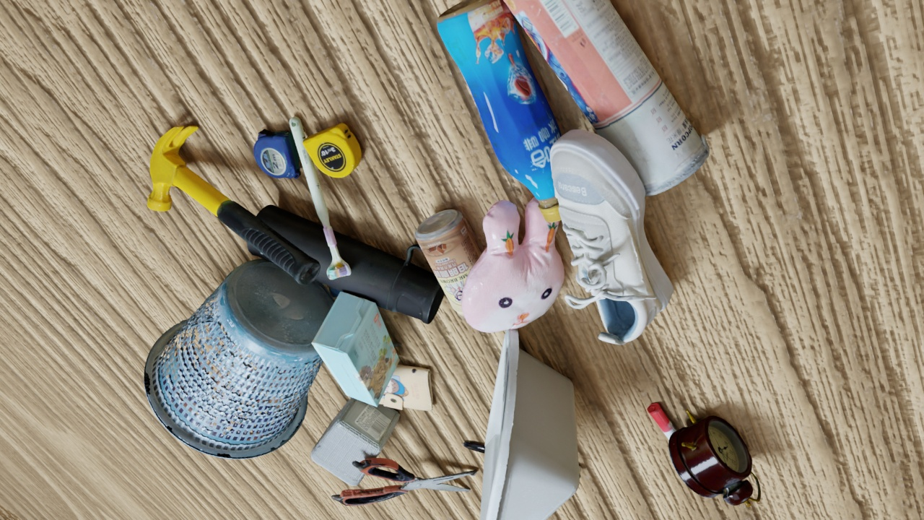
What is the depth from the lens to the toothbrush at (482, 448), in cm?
95.2
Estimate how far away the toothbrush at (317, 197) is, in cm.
75.7
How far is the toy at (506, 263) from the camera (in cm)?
70.0
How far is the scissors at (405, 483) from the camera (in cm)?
101.1
